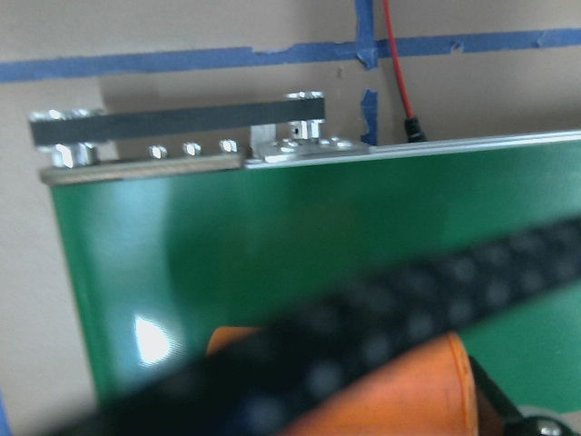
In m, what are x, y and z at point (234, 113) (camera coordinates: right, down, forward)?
(-0.025, -0.046, 0.183)

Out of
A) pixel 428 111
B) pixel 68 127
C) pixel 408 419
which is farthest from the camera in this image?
pixel 428 111

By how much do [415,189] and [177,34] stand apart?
145 mm

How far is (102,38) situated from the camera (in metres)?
0.215

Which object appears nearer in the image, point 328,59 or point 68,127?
point 68,127

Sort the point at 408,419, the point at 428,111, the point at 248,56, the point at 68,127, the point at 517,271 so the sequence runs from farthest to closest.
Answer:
the point at 428,111, the point at 248,56, the point at 517,271, the point at 68,127, the point at 408,419

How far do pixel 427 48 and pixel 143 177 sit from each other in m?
0.172

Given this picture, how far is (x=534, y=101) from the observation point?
254 mm

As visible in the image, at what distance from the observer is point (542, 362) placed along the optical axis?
0.216m

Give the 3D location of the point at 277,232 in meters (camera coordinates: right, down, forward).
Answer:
(-0.007, 0.005, 0.180)

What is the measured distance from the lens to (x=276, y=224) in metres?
0.179

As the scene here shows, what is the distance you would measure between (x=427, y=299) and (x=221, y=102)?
0.484 feet

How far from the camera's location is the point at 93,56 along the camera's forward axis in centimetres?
21.7

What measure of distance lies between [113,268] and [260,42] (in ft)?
0.452

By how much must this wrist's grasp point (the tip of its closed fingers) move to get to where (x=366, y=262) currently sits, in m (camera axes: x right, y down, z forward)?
(0.020, -0.038, 0.029)

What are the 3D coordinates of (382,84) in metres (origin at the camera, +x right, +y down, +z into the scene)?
(0.051, -0.077, 0.240)

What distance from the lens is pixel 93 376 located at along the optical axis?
191mm

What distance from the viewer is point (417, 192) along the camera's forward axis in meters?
0.183

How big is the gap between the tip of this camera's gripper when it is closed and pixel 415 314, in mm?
41

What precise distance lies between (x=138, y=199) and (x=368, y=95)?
0.141 metres

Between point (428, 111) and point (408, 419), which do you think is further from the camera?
point (428, 111)

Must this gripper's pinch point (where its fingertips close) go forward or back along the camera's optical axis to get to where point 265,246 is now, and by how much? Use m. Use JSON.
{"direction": "forward", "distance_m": 0.021}

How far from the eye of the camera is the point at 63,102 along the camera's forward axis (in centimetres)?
22.1

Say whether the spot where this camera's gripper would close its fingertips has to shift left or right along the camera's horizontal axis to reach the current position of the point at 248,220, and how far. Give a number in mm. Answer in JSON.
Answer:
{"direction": "left", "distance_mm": 31}

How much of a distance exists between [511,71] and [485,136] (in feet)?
0.130

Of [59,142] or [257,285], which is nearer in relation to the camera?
[59,142]

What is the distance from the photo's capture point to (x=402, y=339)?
15.3 centimetres
